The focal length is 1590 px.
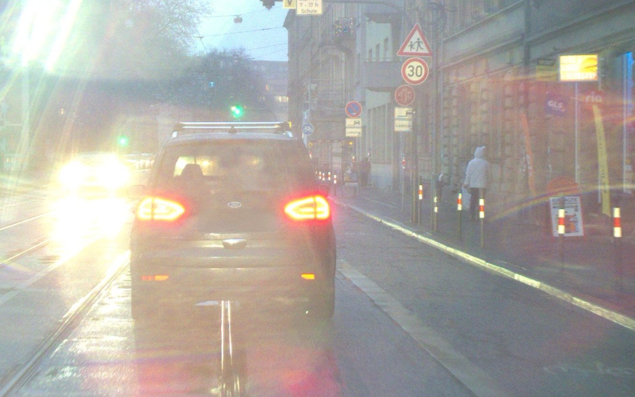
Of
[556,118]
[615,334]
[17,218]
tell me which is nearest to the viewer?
[17,218]

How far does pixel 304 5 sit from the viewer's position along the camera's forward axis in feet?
116

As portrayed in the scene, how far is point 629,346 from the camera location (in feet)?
45.0

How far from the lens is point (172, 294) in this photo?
13113mm

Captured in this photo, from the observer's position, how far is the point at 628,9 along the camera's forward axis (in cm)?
2731

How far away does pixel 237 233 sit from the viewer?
13.1m

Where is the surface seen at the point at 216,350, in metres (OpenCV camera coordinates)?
(-0.83, 1.24, 13.04)

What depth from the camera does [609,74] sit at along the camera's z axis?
92.0 feet

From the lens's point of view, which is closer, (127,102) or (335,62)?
(127,102)

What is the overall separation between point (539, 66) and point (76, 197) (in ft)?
76.6

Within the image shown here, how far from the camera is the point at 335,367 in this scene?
43.2 ft

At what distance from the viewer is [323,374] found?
43.1 feet

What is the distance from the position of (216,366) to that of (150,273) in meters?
0.94

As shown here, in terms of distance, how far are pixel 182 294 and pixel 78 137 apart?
1.56m

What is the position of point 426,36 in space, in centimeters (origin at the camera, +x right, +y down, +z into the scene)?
(242, -355, 3519)

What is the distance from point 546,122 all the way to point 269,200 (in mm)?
22414

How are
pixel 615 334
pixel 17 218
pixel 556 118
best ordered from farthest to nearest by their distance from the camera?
pixel 556 118 > pixel 615 334 > pixel 17 218

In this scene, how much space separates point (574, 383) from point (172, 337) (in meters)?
3.45

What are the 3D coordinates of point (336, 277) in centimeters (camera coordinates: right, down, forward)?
(15, 65, 1324)

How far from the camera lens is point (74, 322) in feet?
42.8

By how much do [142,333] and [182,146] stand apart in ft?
5.16

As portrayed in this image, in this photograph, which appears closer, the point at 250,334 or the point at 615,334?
the point at 250,334
